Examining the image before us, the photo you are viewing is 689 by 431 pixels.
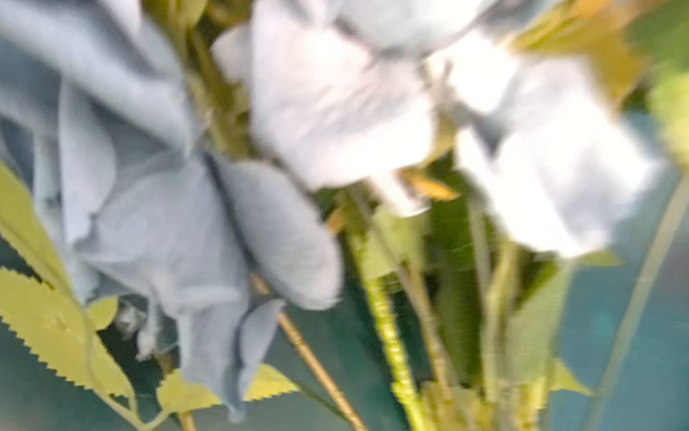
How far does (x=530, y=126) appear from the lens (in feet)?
0.314

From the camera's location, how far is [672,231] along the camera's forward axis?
0.293m

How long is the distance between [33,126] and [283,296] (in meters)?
0.059

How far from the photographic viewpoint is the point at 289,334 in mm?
154

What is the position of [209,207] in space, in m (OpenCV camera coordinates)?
(-0.027, -0.001, 0.085)

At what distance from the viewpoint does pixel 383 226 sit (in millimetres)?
139

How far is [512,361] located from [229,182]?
0.116 meters

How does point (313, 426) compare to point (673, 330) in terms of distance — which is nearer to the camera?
point (313, 426)

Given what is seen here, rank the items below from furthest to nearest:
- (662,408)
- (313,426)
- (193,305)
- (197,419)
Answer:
(662,408), (313,426), (197,419), (193,305)

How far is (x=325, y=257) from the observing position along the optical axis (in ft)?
0.303

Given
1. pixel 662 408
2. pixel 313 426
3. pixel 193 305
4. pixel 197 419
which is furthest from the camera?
pixel 662 408

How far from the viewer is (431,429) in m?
0.173

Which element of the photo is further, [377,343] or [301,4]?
[377,343]

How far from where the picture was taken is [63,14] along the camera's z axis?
0.225 feet

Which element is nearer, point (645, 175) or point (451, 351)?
point (645, 175)

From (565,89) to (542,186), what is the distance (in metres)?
0.016

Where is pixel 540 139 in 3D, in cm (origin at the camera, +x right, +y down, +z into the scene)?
(3.5, -1.2, 9.6)

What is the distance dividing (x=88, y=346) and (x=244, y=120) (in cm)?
7.5

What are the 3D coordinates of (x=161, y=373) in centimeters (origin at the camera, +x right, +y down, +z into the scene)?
(-5.9, 4.7, 12.9)

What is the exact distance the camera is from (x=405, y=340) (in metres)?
0.173

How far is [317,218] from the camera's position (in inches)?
3.50

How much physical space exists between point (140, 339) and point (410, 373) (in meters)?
0.103
